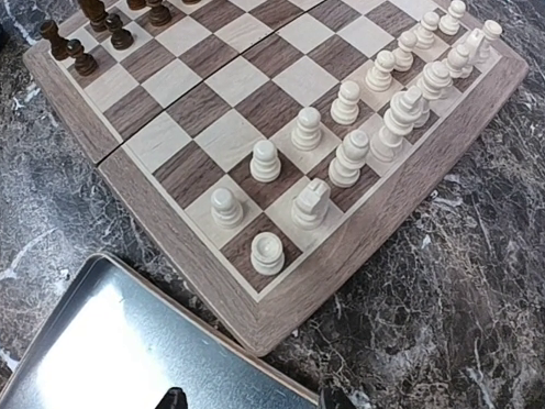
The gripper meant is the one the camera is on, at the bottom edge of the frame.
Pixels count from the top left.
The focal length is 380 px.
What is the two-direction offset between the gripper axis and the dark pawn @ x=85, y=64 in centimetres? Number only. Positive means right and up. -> [-11.5, +8.2]
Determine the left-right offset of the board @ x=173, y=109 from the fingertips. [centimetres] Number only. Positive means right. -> -4.9
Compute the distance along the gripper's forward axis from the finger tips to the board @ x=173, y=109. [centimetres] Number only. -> 16.3
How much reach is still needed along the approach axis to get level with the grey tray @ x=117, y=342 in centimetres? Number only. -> 8.8
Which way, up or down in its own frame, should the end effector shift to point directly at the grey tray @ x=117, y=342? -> down
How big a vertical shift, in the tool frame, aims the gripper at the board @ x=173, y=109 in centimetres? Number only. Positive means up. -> +5.0
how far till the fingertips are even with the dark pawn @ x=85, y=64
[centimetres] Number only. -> 18.6
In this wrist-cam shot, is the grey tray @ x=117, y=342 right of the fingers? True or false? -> false
